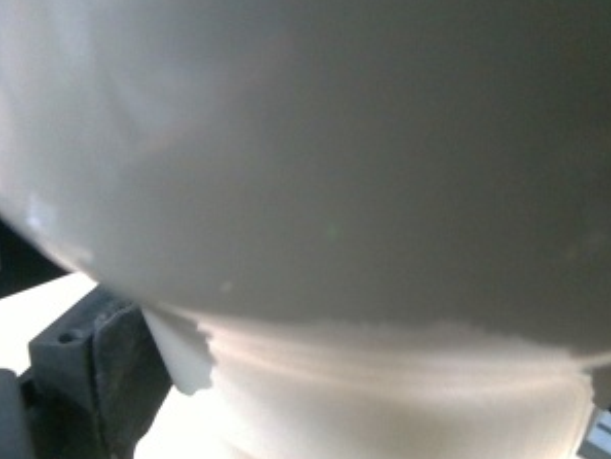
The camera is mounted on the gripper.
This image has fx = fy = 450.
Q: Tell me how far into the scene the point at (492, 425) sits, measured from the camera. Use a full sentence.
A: The camera sees the point at (492, 425) at a depth of 62 mm.
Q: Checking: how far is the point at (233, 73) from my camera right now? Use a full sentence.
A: Relative to the camera, the point at (233, 73) sits at a depth of 40 mm.
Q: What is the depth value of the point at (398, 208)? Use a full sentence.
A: Measured from the camera, the point at (398, 208) is 42 mm away.
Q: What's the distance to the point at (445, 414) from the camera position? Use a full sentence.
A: Seen from the camera, the point at (445, 414) lies at a depth of 61 mm.
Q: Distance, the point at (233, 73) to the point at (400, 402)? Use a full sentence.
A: The estimated distance from the point at (400, 402) to the point at (233, 73) is 47 mm.
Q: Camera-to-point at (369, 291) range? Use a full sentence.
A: From the lens, the point at (369, 291) is about 47 mm away.
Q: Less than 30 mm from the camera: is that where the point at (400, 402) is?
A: Nope
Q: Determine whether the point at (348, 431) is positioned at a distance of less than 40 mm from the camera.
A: Nope
